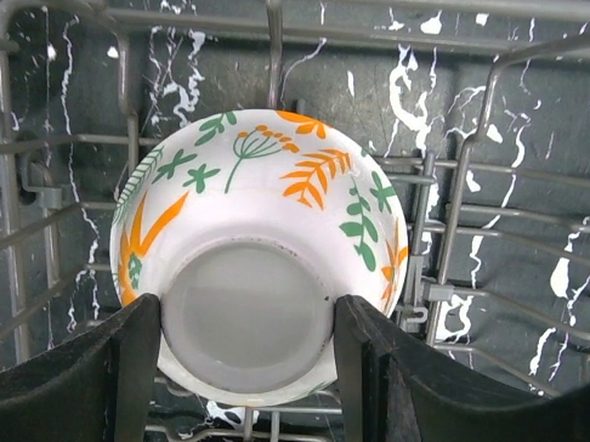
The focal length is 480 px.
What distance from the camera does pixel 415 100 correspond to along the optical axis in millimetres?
210

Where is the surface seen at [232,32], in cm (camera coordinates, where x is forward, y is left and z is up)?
(20.3, 2.6, 7.9)

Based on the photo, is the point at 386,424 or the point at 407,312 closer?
the point at 386,424

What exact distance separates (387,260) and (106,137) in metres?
0.133

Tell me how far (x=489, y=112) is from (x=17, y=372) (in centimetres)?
20.0

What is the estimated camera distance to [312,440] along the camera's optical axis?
242 mm

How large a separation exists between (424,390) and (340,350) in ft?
0.218

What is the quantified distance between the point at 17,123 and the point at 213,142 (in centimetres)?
10.8

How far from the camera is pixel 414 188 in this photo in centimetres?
21.8

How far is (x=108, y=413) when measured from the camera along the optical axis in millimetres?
87

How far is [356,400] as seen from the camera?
0.114 meters

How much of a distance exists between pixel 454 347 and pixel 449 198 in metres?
0.074

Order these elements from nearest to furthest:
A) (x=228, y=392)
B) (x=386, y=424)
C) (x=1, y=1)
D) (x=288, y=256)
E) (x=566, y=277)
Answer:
(x=386, y=424), (x=288, y=256), (x=228, y=392), (x=1, y=1), (x=566, y=277)

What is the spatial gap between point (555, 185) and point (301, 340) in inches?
5.68

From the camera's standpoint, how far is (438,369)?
85mm

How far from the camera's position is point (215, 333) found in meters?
0.147

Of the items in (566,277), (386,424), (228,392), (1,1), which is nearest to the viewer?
(386,424)

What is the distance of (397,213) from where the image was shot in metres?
0.184

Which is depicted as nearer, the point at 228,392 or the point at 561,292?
the point at 228,392

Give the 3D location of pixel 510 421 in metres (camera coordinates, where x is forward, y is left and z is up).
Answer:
(0.046, -0.021, -0.020)

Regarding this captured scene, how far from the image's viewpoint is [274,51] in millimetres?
201

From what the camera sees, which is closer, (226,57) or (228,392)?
(228,392)

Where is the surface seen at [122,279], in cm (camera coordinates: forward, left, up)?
(16.2, 6.0, -2.0)
